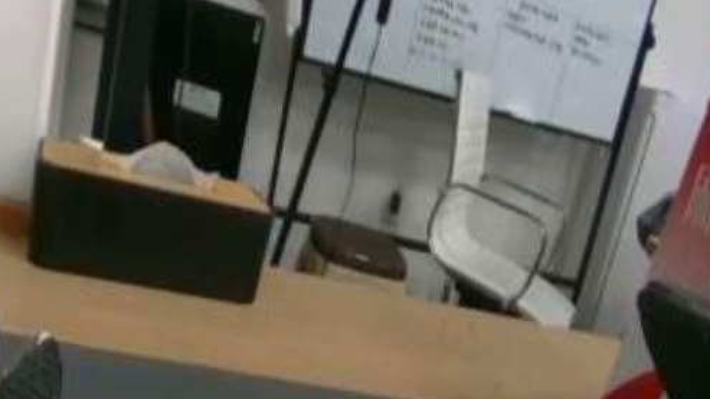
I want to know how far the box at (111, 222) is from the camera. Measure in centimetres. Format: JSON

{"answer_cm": 66.6}

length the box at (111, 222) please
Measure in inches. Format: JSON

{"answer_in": 8.9}

